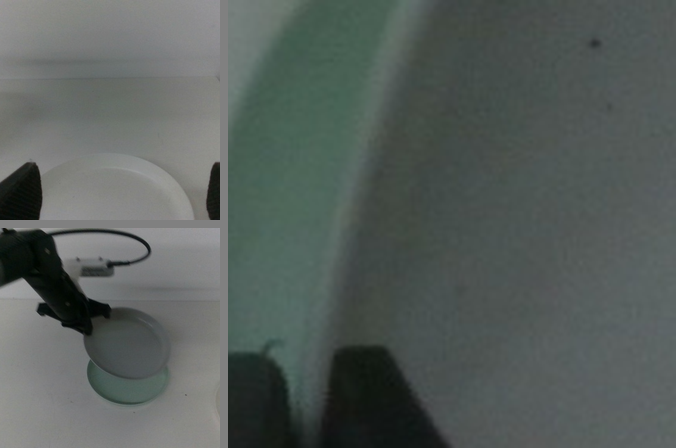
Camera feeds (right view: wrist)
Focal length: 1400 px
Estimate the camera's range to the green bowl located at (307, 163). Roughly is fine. 22 cm
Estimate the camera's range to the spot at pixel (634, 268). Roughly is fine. 16 cm
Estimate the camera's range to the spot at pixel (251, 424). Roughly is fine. 10 cm
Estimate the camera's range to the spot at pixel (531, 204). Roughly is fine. 15 cm
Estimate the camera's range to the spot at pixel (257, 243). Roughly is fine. 22 cm
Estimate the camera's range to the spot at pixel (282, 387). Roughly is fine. 11 cm
